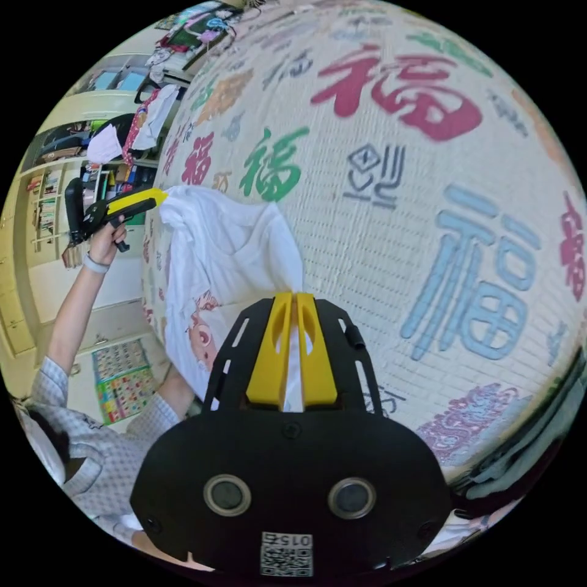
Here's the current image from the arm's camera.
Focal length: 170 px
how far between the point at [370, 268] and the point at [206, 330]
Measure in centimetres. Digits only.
33.0
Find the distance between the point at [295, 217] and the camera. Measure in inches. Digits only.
7.0
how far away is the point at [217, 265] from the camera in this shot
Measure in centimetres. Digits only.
27.1
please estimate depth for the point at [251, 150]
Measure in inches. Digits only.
7.5
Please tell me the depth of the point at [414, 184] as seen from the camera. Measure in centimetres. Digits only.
10.9
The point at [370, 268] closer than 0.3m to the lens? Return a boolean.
True
